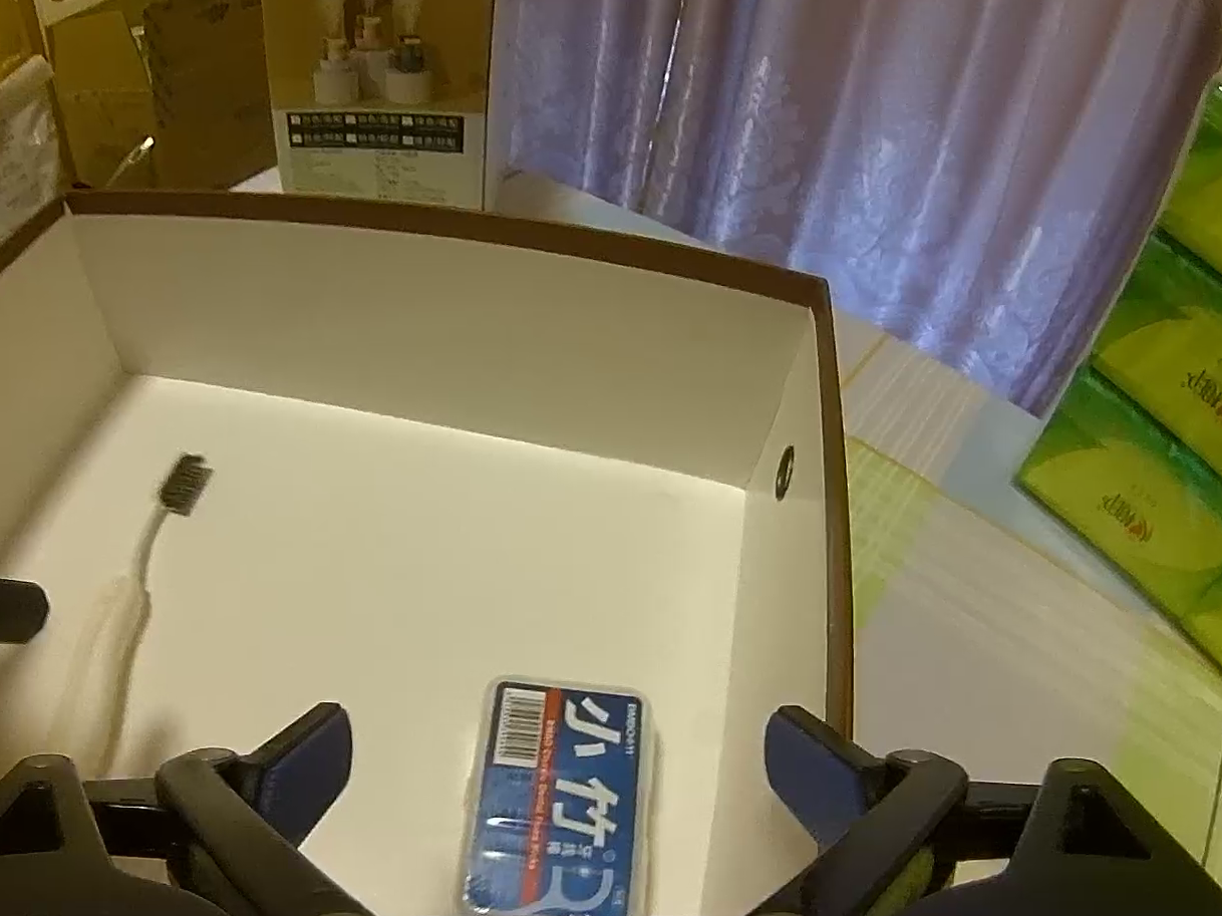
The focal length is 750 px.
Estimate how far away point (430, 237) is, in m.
0.26
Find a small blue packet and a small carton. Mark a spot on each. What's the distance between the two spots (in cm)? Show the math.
Small blue packet: at (563, 762), depth: about 22.5 cm
Small carton: at (385, 33), depth: about 33.3 cm
Gap in the image plane: about 35.5 cm
Depth gap = 33.3 - 22.5 = 10.8 cm
Distance = sqrt(gap in the image plane^2 + depth gap^2) = sqrt(35.5^2 + 10.8^2) = 37.1 cm
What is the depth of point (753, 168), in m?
1.20
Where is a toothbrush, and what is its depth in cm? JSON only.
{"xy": [89, 717], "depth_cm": 23.8}
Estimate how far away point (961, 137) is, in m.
0.94
